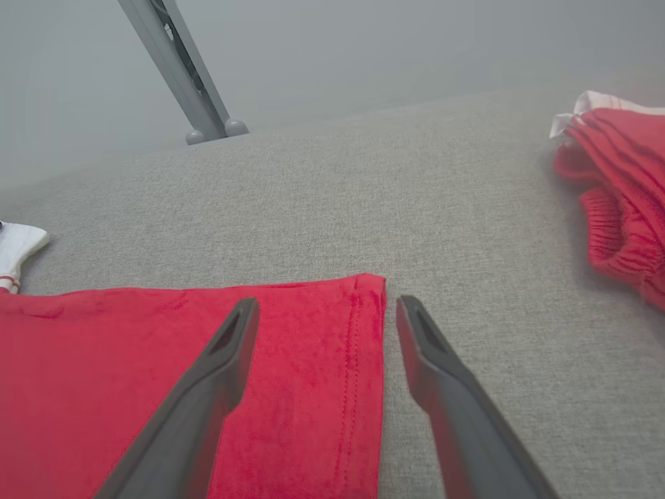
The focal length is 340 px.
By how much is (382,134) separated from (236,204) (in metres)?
0.132

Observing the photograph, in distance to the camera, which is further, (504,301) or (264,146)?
(264,146)

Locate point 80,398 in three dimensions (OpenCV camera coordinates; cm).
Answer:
(-13.2, 7.8, 16.6)

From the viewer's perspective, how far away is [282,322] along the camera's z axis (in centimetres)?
17.4

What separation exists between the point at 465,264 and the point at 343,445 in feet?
0.354

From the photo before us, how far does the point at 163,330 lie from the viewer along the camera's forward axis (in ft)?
0.606

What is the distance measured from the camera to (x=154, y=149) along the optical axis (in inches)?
26.42

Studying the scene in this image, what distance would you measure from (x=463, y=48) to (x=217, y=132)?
1.435 ft

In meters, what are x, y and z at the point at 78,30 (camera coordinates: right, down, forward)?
(-0.386, -0.332, 0.514)

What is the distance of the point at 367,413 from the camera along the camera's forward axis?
0.138m

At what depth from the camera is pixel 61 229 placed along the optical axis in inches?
11.20

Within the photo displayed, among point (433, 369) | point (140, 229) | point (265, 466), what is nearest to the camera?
point (433, 369)

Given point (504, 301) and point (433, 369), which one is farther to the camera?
point (504, 301)

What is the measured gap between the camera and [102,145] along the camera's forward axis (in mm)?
671

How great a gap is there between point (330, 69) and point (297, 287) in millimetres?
479

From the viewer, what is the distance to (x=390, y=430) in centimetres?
13.6

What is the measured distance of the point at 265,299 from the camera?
0.184 m

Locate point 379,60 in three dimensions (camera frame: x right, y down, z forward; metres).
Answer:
(0.069, -0.286, 0.541)

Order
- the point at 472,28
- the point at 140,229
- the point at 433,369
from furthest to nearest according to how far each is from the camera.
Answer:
the point at 472,28 > the point at 140,229 > the point at 433,369

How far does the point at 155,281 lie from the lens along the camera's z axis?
215 millimetres

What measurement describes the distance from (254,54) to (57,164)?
19.84 inches

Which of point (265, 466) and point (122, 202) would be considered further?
point (122, 202)

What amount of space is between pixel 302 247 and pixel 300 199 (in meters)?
0.048
